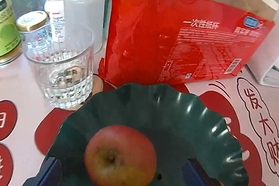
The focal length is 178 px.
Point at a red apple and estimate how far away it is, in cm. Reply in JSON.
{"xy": [120, 157], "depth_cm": 13.9}
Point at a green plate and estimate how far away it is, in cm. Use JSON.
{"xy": [216, 126], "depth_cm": 21.2}
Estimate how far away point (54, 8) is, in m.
0.228
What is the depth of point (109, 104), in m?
0.211
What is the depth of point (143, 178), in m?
0.137
